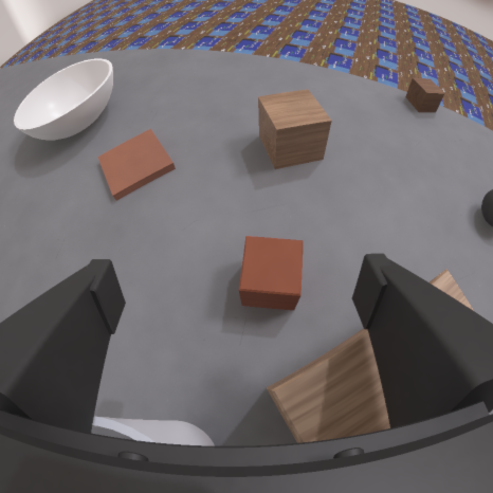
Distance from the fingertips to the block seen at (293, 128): 0.138 meters.
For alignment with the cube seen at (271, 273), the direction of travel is right.
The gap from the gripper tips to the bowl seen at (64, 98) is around 0.347 meters.
